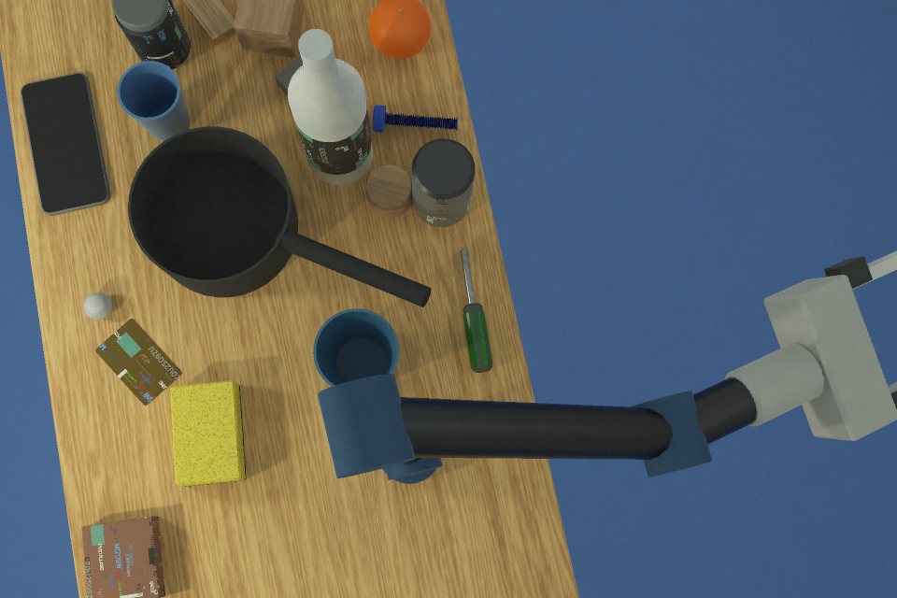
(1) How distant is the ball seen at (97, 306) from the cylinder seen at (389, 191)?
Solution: 0.34 m.
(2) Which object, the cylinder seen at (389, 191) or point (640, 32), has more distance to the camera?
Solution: Point (640, 32).
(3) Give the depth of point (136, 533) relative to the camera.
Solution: 1.14 m.
